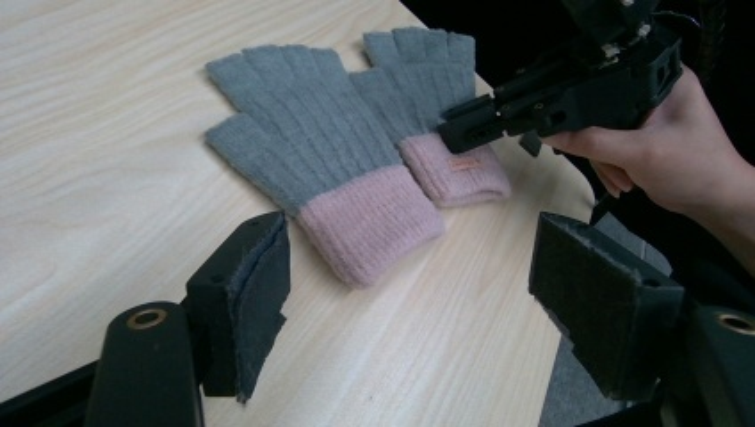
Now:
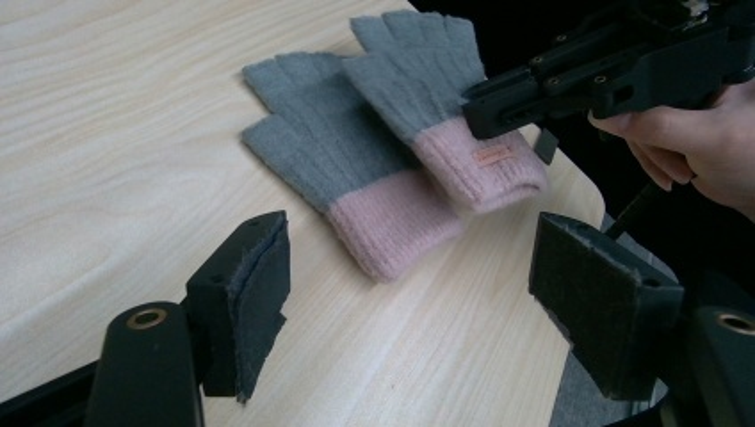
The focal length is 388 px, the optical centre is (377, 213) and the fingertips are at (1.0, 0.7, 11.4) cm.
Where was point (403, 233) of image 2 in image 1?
[379, 236]
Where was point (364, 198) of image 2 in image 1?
[337, 199]
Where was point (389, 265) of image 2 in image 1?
[363, 271]
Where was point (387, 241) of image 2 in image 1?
[362, 244]
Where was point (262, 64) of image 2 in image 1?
[228, 60]
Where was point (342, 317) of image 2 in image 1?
[317, 326]
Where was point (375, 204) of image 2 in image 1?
[350, 205]
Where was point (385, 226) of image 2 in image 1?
[360, 229]
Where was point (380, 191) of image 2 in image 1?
[354, 191]
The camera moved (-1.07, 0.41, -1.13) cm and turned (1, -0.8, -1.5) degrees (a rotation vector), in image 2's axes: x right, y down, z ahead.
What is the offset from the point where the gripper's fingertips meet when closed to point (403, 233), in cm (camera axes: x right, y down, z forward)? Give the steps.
Match in image 1: (379, 236)
Lens distortion: small
Without the rotation = (379, 236) rotated by (-1, 0.8, 1.5) degrees = (384, 243)
Disparity in x = 384 - 403 = -19 px
Pixels from centre = 384 - 377 = 7 px
Depth = (focal length * move right - pixels from centre * move ahead) / disparity = (388 * (-1.07) - 7 * (-1.13)) / (-19) = (-415.16 - (-7.91)) / (-19) = -407.25 / (-19) = 21.4 cm
Right of the camera = (x - centre x) * depth / focal length = (403 - 377) * 21.4 / 388 = 1.4 cm
Down from the camera = (y - centre y) * depth / focal length = (233 - 213) * 21.4 / 388 = 1.1 cm
From the fingertips = (right, down, depth) - fingertips = (1.4, 1.1, 21.4) - (1.0, 0.7, 11.4) = (0.4, 0.4, 10.0) cm
If I closed now, would that point be between the fingertips? no
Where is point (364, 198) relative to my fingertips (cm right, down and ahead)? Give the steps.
Match in image 1: (337, 199)
Lens distortion: small
Without the rotation = (337, 199) rotated by (-1, 0.8, 1.5) degrees = (343, 205)
Disparity in x = 343 - 364 = -21 px
Pixels from centre = 343 - 377 = -34 px
Depth = (focal length * move right - pixels from centre * move ahead) / disparity = (388 * (-1.07) - (-34) * (-1.13)) / (-21) = (-415.16 - 38.42) / (-21) = -453.58 / (-21) = 21.6 cm
Right of the camera = (x - centre x) * depth / focal length = (364 - 377) * 21.6 / 388 = -0.7 cm
Down from the camera = (y - centre y) * depth / focal length = (198 - 213) * 21.6 / 388 = -0.8 cm
From the fingertips = (right, down, depth) - fingertips = (-0.7, -0.8, 21.6) - (1.0, 0.7, 11.4) = (-1.7, -1.5, 10.2) cm
If I closed now, would that point be between the fingertips? no
